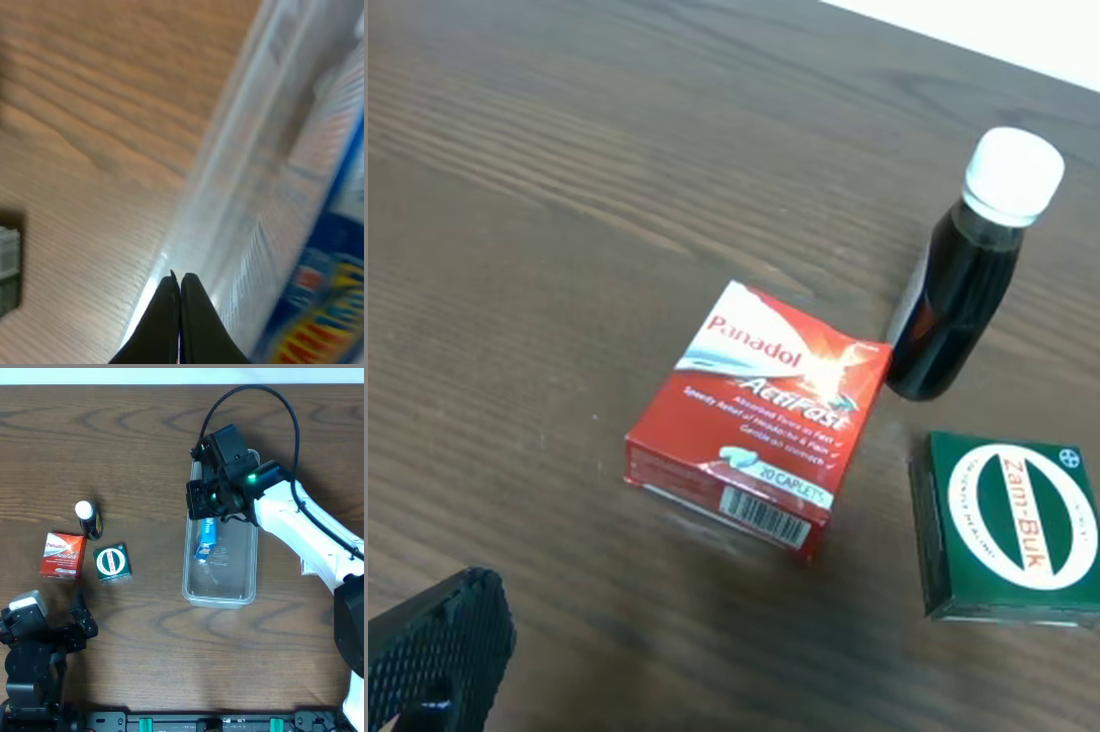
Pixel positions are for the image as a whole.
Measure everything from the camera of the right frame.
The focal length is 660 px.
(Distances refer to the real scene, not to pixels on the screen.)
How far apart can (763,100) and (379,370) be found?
0.281 metres

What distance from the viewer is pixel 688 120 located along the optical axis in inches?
15.59

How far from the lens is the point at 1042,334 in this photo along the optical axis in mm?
320

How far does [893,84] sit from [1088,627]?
0.382 metres

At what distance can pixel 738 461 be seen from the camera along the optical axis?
21.8 cm

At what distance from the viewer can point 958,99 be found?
0.466m

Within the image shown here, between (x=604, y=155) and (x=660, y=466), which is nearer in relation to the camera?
(x=660, y=466)

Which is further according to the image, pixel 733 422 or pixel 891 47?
pixel 891 47

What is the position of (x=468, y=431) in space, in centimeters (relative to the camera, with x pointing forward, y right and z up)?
(24.7, -9.4, -2.4)

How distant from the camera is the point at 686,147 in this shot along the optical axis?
0.377m

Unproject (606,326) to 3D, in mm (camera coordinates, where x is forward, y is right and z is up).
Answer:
(286, -53, 17)

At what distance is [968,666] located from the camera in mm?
213

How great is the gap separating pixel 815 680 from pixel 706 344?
120mm

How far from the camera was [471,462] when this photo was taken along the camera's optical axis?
0.240 metres

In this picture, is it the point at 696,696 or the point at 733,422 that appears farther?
the point at 733,422

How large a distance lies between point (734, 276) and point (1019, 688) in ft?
0.681

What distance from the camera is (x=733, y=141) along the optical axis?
38.9 centimetres
